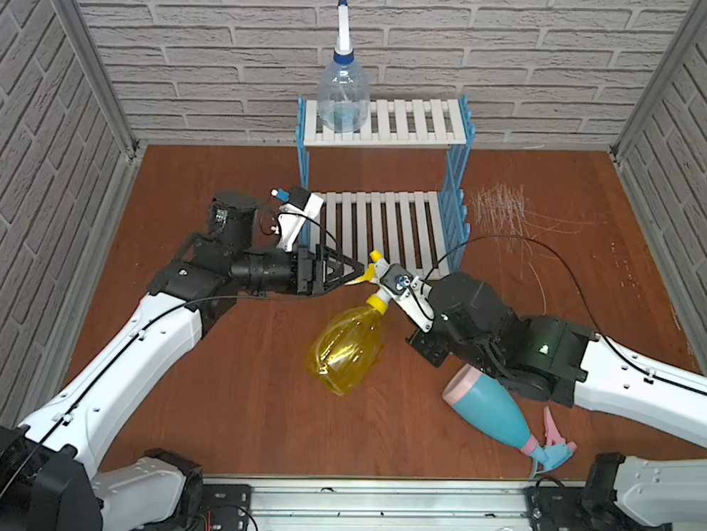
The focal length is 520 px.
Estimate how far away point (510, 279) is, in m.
1.01
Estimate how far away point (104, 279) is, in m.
1.01
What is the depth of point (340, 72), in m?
0.80
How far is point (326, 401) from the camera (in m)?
0.86
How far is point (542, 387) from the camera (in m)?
0.52
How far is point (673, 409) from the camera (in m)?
0.47
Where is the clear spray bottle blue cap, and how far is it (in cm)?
(343, 94), 88.8 cm
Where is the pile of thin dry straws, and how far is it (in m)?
(513, 225), 1.094 m
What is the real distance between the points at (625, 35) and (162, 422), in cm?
112.0
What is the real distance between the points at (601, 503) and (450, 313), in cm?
34.2
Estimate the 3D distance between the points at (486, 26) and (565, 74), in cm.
22.7
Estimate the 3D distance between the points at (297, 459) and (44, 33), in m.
0.85
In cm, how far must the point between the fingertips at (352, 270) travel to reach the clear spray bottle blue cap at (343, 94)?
31.8
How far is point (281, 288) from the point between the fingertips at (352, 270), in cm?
11.3
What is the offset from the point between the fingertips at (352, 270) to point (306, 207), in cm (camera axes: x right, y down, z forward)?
-6.4, -9.1, -2.9
